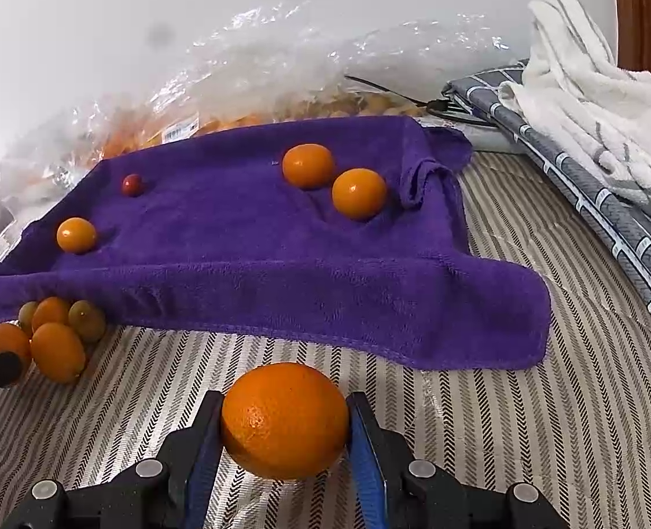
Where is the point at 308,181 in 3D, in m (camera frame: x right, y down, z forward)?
(-0.012, -0.061, 0.257)

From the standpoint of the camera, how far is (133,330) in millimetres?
182

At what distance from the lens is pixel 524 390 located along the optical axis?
0.420 feet

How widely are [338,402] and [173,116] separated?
1.371 ft

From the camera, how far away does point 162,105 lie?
39.4 centimetres

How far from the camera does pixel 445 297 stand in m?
0.14

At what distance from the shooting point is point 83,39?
368 millimetres

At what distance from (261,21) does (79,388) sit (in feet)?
1.32

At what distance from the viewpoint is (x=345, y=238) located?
209 mm

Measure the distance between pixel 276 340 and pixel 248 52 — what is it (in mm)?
367

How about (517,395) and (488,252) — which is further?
(488,252)

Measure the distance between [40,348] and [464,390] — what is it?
0.694 ft

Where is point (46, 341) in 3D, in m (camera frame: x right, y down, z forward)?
(-0.148, 0.037, 0.145)

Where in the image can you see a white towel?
(614, 107)

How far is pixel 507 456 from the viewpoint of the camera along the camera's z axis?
108 mm

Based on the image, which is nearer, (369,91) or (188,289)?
(188,289)

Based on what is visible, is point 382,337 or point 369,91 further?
point 369,91

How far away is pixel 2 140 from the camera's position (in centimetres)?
46.9
